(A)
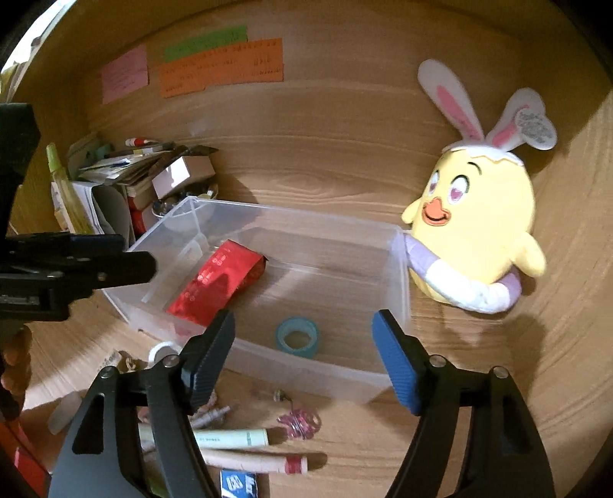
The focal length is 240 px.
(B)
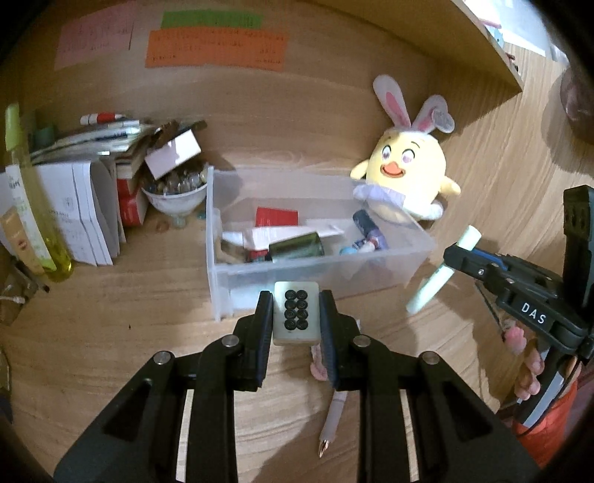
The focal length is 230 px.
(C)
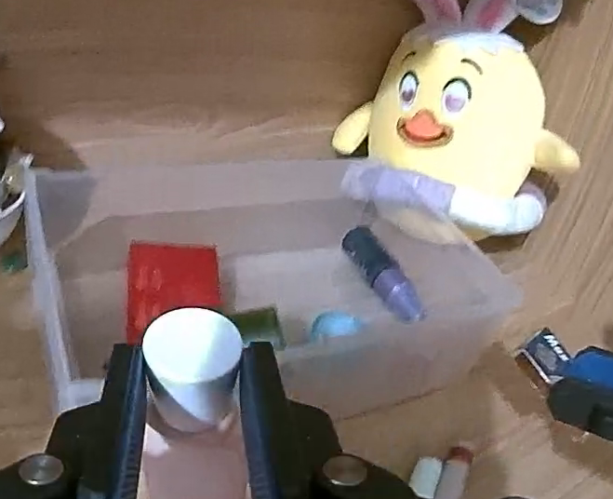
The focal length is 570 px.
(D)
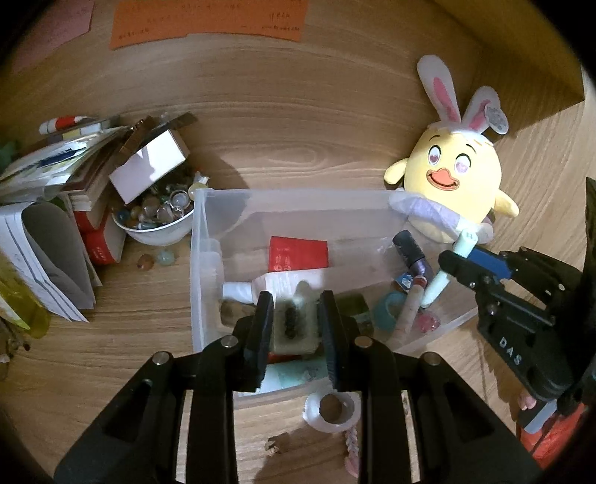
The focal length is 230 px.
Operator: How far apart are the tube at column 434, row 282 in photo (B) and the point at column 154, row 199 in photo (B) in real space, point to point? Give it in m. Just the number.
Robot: 0.333
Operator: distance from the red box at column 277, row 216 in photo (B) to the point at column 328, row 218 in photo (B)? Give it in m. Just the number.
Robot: 0.112
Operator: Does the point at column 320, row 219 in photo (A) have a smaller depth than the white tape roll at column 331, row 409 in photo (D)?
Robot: No
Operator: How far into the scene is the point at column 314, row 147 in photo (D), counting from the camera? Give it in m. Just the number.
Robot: 0.290
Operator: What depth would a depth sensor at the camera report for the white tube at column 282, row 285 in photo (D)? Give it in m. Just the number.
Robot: 0.188
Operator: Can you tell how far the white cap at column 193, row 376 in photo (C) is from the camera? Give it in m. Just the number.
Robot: 0.113
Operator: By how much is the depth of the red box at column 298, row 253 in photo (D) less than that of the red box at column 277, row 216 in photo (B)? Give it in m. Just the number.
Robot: 0.085
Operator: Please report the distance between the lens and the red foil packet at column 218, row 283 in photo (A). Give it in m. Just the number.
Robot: 0.239
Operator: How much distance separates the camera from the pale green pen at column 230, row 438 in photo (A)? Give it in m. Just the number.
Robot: 0.127
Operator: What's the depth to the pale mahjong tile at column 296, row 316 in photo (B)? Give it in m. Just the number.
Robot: 0.112
